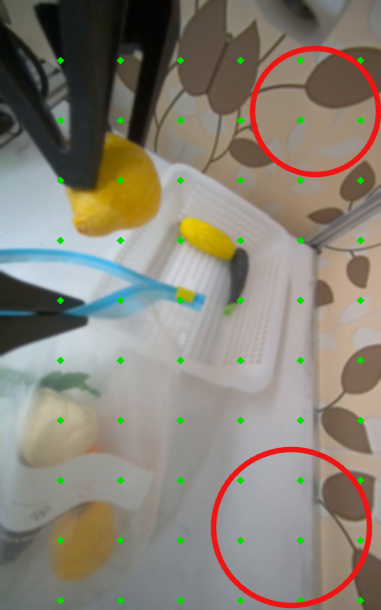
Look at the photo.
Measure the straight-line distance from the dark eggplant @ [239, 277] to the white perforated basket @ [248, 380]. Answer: 23.0 cm
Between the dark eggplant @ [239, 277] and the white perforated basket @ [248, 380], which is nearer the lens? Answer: the white perforated basket
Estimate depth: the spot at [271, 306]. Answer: 38.2 cm
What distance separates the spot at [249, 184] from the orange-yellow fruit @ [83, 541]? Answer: 76.4 cm
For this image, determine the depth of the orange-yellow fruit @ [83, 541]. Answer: 22.1 cm
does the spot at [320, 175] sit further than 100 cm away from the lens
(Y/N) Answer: N
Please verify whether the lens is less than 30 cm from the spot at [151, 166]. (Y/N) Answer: Y
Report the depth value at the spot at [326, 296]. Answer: 59.8 cm
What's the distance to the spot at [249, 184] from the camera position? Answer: 61.3 cm
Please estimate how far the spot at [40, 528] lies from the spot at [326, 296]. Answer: 67.2 cm
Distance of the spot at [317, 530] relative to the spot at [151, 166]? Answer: 58.9 cm
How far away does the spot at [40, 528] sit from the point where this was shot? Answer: 20.7 cm
